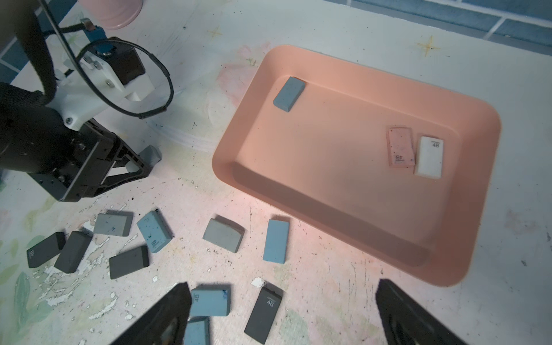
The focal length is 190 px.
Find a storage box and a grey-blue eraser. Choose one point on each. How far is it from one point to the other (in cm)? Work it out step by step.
Storage box: at (329, 179), depth ~ 24.6 cm
Grey-blue eraser: at (289, 94), depth ~ 27.4 cm
Difference across the image ~ 12.1 cm
Depth difference = 27.4 - 24.6 = 2.8 cm
Distance = sqrt(difference across the image**2 + depth difference**2) = sqrt(12.1**2 + 2.8**2) = 12.4 cm
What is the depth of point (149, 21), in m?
0.36
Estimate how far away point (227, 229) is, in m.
0.24
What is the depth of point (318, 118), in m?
0.27
